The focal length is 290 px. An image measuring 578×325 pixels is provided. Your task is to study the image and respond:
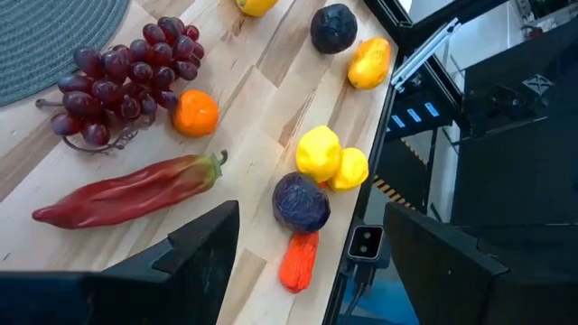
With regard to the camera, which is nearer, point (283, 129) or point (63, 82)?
point (63, 82)

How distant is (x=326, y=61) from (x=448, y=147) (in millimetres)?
2188

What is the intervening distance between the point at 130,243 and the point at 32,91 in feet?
0.441

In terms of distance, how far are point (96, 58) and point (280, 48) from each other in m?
0.226

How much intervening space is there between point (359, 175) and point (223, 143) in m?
0.168

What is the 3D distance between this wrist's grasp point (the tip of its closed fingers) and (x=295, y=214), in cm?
17.6

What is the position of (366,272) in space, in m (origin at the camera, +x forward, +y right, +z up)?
(0.346, 0.089, -0.127)

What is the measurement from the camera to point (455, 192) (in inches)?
86.93

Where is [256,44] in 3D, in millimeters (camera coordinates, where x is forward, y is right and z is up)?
(356, -43, 147)

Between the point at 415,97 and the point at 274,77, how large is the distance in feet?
1.429

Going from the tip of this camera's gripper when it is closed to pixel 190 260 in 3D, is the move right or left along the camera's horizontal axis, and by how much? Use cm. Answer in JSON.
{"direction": "left", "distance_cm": 3.3}

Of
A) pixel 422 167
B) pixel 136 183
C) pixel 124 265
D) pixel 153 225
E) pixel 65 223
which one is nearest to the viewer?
pixel 124 265

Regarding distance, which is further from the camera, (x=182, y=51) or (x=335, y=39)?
(x=335, y=39)

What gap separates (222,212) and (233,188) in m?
0.212

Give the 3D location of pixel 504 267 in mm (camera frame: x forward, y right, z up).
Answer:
(61, 45, -22)

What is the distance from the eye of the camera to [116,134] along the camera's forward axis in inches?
9.12

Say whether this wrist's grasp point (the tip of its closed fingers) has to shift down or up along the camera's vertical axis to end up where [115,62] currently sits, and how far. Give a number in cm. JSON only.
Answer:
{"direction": "up", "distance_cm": 9.4}

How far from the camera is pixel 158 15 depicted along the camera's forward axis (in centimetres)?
28.6

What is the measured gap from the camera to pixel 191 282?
2.61 inches

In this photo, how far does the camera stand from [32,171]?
20.7 cm

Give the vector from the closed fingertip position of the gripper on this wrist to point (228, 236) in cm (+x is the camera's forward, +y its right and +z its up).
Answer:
(-1.8, -3.0, -0.3)

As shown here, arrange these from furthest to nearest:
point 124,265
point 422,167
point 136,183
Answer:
1. point 422,167
2. point 136,183
3. point 124,265

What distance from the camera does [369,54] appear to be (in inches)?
17.30

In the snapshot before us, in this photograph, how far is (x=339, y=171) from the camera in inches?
13.77

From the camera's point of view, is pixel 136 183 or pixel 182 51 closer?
pixel 136 183

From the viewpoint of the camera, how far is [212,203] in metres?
0.285

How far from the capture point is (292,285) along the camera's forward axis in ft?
0.976
